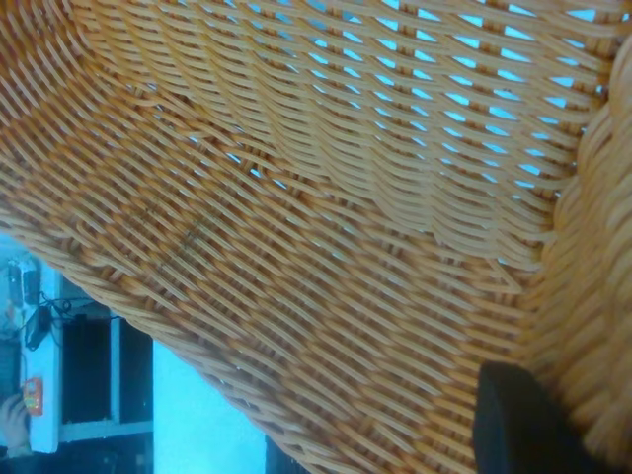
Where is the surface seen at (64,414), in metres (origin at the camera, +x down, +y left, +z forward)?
(0.393, 0.560, 1.381)

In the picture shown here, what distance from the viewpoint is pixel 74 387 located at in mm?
1406

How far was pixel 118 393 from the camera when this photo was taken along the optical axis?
1.438 meters

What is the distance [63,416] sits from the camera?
1.378 metres

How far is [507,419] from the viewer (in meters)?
0.096

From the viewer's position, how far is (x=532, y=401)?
102 millimetres

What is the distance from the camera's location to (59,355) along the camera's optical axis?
1.401 m

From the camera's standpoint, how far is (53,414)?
4.474 feet

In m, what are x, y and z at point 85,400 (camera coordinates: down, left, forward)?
(0.368, 0.523, 1.408)

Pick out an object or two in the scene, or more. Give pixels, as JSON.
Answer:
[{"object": "brown basket", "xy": [325, 227]}]

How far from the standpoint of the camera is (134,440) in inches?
55.92

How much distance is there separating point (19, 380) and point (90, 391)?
205 mm
